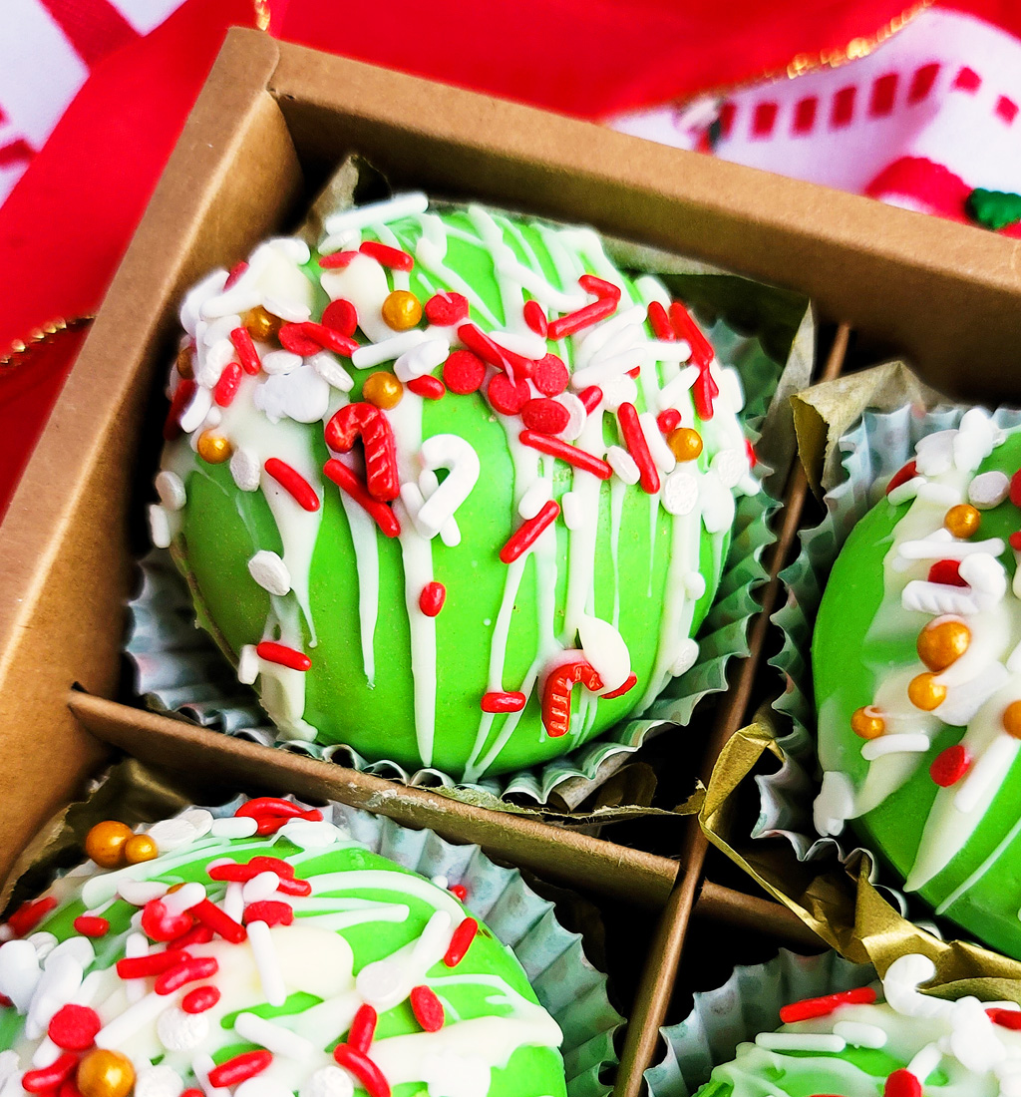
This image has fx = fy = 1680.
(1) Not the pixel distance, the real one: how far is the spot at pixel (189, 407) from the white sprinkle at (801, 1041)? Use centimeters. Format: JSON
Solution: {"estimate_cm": 9.1}
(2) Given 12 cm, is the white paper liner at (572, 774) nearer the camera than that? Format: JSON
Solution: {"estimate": false}
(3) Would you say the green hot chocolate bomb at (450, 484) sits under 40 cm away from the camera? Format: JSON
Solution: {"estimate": true}
